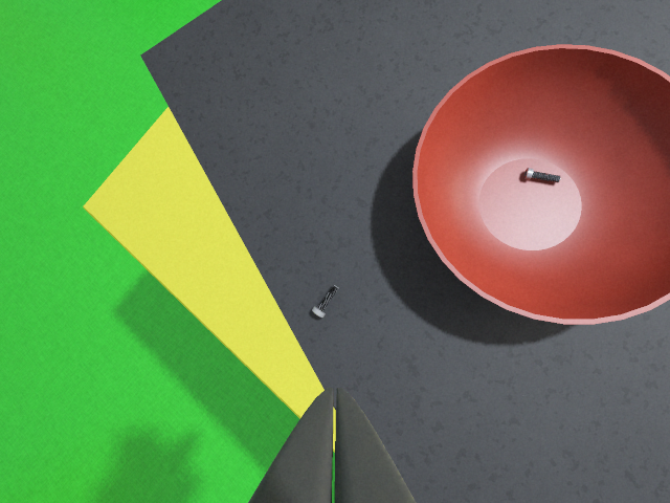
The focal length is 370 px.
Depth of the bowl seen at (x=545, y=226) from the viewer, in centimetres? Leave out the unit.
29.1

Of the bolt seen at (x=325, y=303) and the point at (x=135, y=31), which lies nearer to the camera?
bolt seen at (x=325, y=303)

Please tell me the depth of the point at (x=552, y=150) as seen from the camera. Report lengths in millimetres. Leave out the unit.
298

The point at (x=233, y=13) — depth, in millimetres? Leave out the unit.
380

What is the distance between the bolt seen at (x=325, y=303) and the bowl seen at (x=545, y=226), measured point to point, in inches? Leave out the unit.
7.3

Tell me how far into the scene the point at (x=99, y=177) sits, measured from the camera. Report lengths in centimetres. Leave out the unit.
110.9

